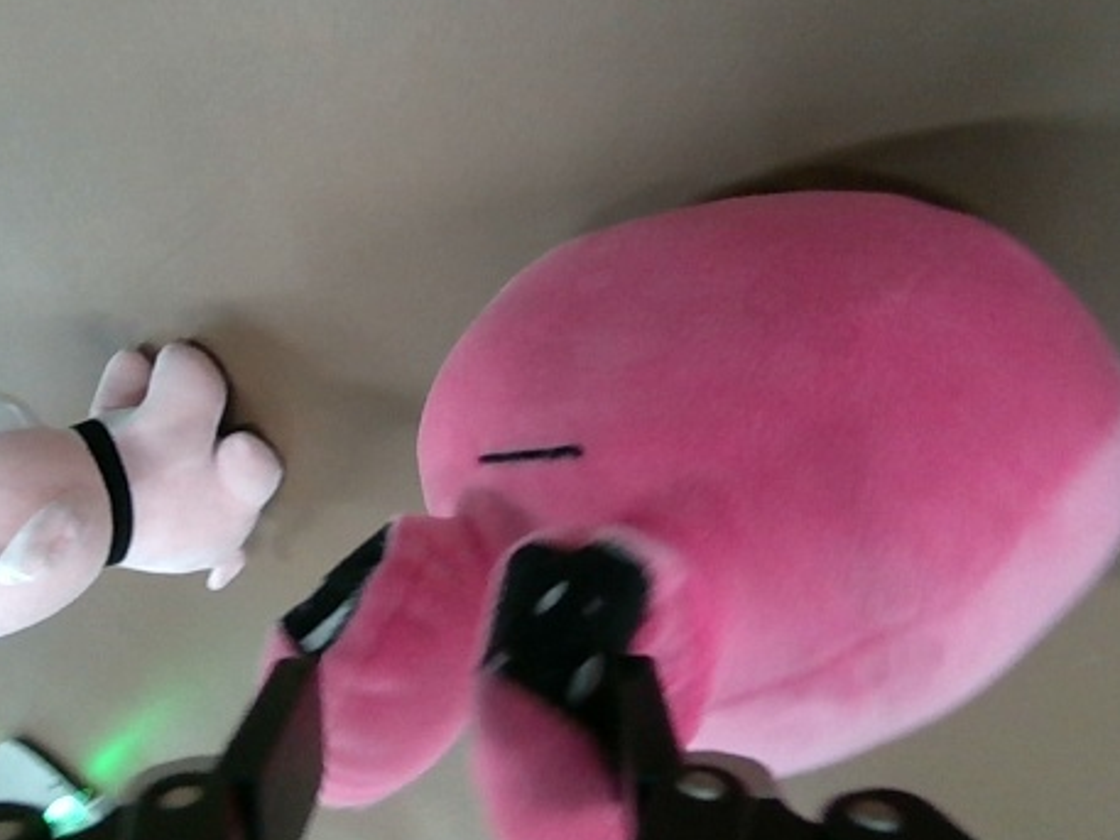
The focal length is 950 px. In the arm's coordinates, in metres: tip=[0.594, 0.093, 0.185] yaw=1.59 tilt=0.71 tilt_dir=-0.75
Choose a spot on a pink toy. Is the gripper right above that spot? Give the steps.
Pink toy: at (809, 439)
Spot straight below the gripper: (463, 701)
Error right in the picture ≈ 0.033 m
Error up in the picture ≈ 0.013 m
Picture right, in the arm's axes = (cos(yaw), sin(yaw)) = (cos(1.59), sin(1.59)) = (-0.019, 1.000)
Picture up, in the arm's axes = (-sin(yaw), cos(yaw)) = (-1.000, -0.019)
Move = error right × picture right + error up × picture up = 0.033 × (-0.019, 1.000) + 0.013 × (-1.000, -0.019) = (-0.014, 0.033) m
Goal = tip + move = (0.594, 0.093) + (-0.014, 0.033) = (0.580, 0.126) m
Distance to move = √((-0.014)² + 0.033²) = 0.036 m
Lined up (within 0.02 m)? 0.036 ≥ 0.02, so no
